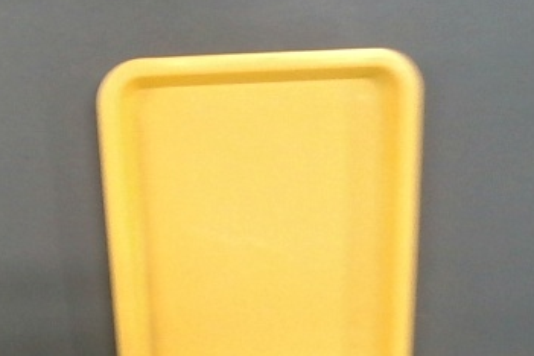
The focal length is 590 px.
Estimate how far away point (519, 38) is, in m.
0.50
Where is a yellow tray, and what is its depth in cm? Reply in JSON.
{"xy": [263, 171], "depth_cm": 52.7}
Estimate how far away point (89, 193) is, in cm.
53.9
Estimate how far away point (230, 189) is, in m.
0.53
